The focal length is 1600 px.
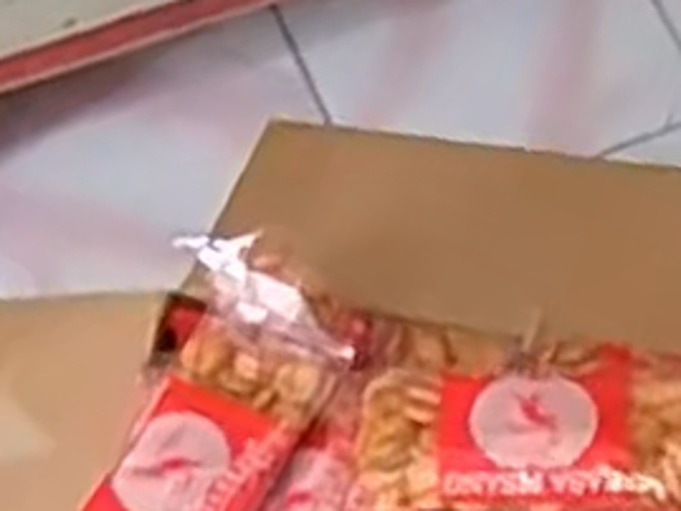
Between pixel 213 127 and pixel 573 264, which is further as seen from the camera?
pixel 213 127

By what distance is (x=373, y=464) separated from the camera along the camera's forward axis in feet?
2.40

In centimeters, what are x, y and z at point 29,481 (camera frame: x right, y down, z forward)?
(-16.8, 12.2, 86.1)

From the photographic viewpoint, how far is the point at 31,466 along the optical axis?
0.86 m

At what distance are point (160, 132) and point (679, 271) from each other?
1.776 feet

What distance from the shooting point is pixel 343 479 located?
2.458ft

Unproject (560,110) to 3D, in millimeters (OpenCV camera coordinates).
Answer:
(179, -118, 1310)

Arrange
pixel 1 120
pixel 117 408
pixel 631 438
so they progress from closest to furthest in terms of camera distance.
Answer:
pixel 631 438 → pixel 117 408 → pixel 1 120

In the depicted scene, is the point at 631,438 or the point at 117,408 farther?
the point at 117,408

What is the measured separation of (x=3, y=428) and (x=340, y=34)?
1.852 ft

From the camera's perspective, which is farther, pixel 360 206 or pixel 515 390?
pixel 360 206

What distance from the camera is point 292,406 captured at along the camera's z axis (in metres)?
0.78

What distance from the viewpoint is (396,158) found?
91.6 centimetres

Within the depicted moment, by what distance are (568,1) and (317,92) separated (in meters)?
0.22

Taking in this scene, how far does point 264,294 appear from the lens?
804 mm

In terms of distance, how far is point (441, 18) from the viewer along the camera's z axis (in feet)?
4.39

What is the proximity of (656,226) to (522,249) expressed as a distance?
0.07 metres

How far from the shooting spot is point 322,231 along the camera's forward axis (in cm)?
91.8

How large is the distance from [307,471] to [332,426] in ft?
0.08

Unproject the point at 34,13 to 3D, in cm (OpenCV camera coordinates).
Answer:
(-22.0, -17.3, 116.2)

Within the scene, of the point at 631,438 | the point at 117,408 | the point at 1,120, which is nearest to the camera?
the point at 631,438

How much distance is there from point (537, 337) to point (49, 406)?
0.886 ft

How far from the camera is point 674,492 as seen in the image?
2.344ft
